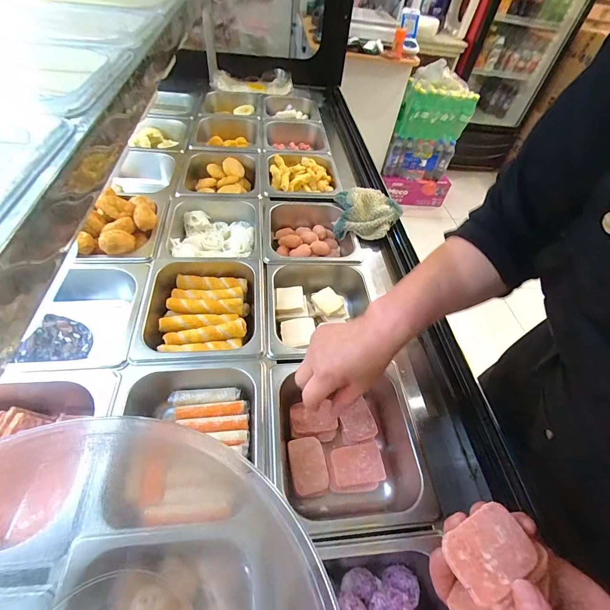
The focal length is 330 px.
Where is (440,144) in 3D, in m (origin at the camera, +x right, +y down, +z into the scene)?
(0.754, -0.891, 1.806)

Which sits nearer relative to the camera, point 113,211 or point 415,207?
point 113,211

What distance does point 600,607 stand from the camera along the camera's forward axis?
0.221 m

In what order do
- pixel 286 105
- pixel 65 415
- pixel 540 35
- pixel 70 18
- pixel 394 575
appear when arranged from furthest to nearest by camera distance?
pixel 540 35, pixel 286 105, pixel 70 18, pixel 65 415, pixel 394 575

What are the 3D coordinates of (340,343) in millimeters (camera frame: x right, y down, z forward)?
(33, 37, 311)

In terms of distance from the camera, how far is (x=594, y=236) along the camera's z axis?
0.189 meters

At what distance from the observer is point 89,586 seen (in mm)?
249

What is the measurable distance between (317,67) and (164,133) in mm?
474

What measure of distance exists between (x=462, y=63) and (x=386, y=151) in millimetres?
618

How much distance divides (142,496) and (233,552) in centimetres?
10.0

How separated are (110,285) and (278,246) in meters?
0.278

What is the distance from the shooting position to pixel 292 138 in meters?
0.840

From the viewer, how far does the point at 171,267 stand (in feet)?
1.546

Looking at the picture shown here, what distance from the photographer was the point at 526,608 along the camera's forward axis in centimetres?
19.5

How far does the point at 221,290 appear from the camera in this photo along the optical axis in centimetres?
47.6

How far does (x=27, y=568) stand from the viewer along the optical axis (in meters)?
0.257

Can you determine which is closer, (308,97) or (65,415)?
(65,415)

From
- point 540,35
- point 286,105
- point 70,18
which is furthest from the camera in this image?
point 540,35

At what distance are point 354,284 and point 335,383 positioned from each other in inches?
9.79

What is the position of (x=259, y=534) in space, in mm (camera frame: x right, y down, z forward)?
(-39, 197, 279)

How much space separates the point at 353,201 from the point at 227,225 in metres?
0.234

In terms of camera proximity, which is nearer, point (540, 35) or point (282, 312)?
point (282, 312)

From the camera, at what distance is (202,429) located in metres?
0.365
